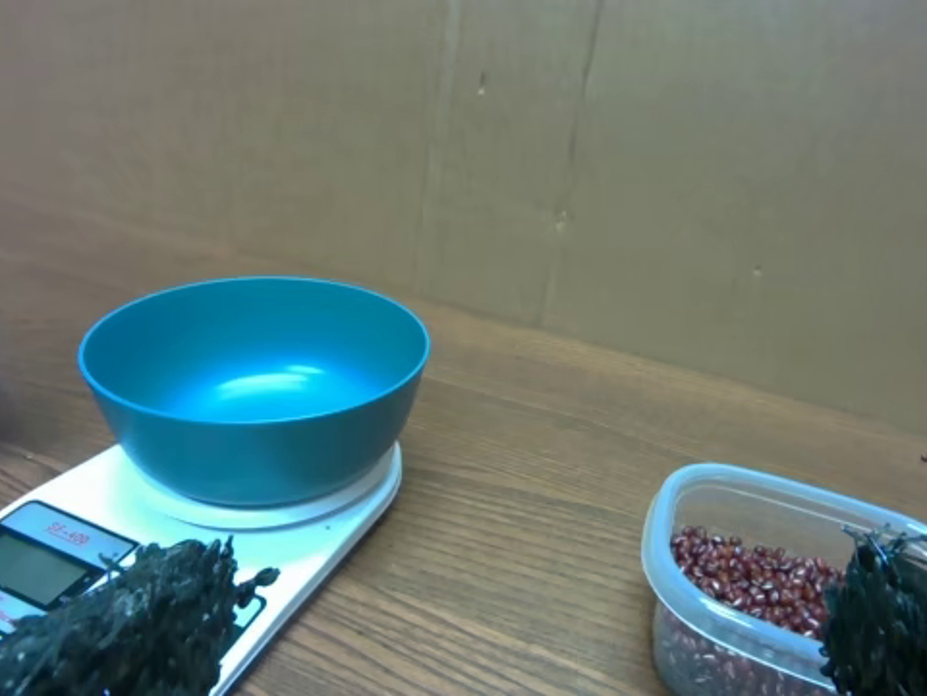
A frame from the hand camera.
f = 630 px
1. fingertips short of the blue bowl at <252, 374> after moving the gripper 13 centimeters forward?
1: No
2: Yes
2: Yes
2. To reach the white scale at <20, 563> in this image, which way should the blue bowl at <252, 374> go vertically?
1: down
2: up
1: down
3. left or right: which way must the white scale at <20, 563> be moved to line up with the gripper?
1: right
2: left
1: right
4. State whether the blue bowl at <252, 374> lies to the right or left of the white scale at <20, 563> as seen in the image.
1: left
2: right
2: right
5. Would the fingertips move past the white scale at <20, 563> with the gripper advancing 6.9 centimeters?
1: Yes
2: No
2: No
